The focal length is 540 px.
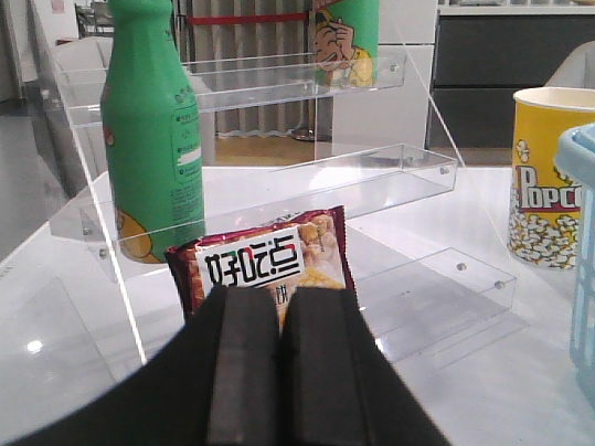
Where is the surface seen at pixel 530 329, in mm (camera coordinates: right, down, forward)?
(205, 94, 490)

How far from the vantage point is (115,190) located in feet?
1.225

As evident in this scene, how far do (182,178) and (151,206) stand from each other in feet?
0.094

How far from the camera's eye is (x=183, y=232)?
14.88 inches

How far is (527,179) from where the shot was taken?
22.50 inches

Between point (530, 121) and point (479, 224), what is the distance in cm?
18.7

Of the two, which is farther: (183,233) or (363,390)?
(183,233)

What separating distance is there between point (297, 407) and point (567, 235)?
1.864 ft

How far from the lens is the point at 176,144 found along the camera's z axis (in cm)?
35.6

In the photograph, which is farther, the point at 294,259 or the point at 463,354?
the point at 463,354

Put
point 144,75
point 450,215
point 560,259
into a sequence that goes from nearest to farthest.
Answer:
point 144,75 → point 560,259 → point 450,215

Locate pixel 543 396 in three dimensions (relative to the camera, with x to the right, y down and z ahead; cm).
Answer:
(18.0, 12.7, 41.0)

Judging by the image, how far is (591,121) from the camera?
52.4 cm

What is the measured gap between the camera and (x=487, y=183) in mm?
854

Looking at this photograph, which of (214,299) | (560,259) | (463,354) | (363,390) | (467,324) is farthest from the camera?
(560,259)

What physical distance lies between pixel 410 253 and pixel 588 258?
254mm

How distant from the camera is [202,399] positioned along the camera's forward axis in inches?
2.98

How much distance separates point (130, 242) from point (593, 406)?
34.7 cm

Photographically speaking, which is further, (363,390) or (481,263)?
(481,263)

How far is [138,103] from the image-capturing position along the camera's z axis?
0.337m

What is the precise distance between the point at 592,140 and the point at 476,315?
212 mm

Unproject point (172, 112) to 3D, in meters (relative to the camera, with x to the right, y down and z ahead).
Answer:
(-0.081, -0.072, 0.345)

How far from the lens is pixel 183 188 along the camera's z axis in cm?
37.2
